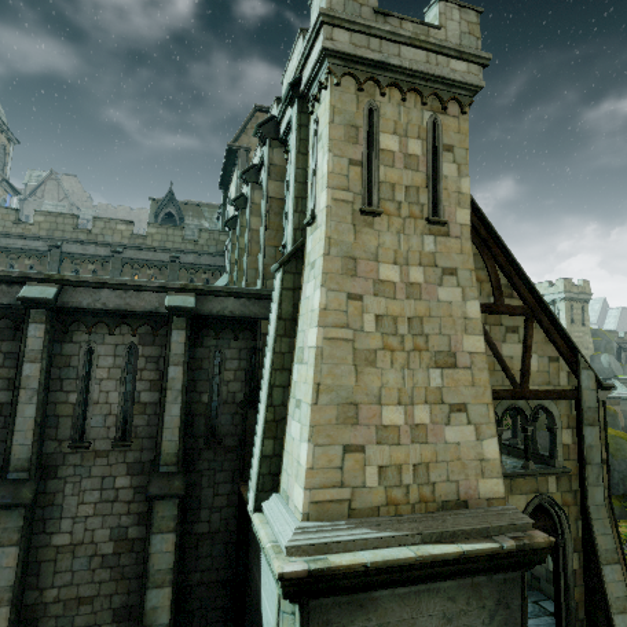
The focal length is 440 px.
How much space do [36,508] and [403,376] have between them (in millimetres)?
9199

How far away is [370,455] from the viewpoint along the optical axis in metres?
8.43

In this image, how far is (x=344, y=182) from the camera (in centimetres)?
914

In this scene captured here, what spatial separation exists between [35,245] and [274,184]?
1874cm

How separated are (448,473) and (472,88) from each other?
8638 mm

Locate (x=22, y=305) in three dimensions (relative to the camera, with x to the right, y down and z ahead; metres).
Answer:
(-7.11, -0.21, 10.94)

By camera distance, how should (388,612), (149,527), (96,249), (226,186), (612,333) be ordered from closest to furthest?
1. (388,612)
2. (149,527)
3. (96,249)
4. (226,186)
5. (612,333)

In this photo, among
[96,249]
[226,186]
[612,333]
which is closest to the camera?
[96,249]

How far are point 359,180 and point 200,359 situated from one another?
6475 millimetres

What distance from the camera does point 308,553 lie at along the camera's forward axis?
7562mm

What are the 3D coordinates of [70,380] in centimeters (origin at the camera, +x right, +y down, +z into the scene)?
(-607, 165, 1127)

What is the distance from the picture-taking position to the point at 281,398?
389 inches

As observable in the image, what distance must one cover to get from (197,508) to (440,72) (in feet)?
40.3

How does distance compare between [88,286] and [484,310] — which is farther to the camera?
[484,310]

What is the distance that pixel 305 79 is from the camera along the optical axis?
33.2 feet

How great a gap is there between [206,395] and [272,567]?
565 centimetres

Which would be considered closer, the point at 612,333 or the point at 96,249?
the point at 96,249

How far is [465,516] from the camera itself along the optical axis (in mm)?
8603

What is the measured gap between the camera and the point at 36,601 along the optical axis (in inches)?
415

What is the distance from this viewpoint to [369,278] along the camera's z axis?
9013mm

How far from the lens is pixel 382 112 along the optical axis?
376 inches

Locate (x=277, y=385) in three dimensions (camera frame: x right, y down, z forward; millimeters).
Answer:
(-798, 1583, 9883)

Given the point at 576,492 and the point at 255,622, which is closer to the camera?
the point at 255,622
